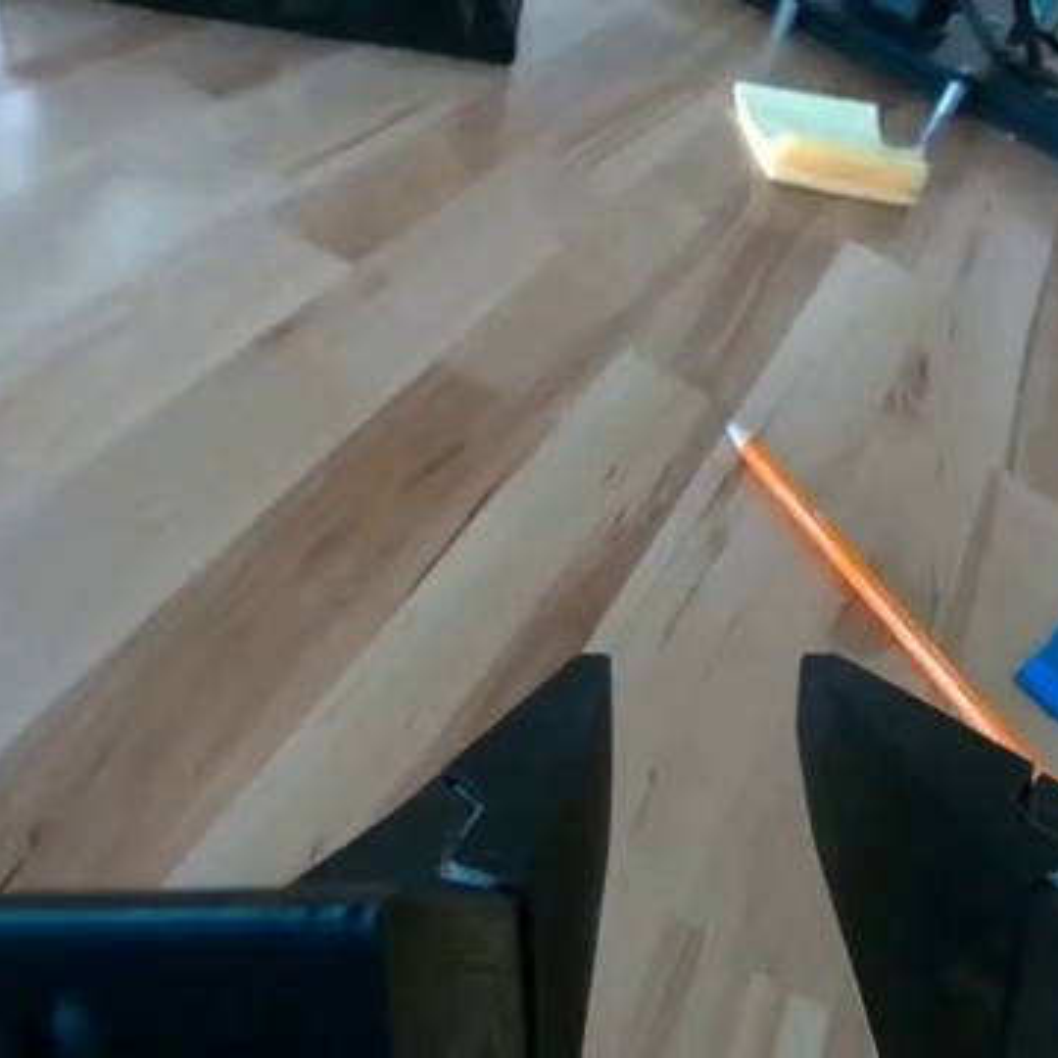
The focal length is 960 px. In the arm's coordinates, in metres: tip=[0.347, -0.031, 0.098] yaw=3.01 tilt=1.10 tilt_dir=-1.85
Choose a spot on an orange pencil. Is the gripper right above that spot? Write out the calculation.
Orange pencil: at (906, 630)
Spot straight below the gripper: (524, 997)
Error right in the picture ≈ 0.104 m
Error up in the picture ≈ 0.108 m
Picture right, in the arm's axes = (cos(yaw), sin(yaw)) = (cos(3.01), sin(3.01)) = (-0.991, 0.131)
Picture up, in the arm's axes = (-sin(yaw), cos(yaw)) = (-0.131, -0.991)
Move = error right · picture right + error up · picture up = 0.104 · (-0.991, 0.131) + 0.108 · (-0.131, -0.991) = (-0.117, -0.093) m
Target = tip + move = (0.347, -0.031) + (-0.117, -0.093) = (0.230, -0.124) m
Length of the move = √((-0.117)² + (-0.093)²) = 0.149 m
Lined up (within 0.02 m)? 0.149 ≥ 0.02, so no
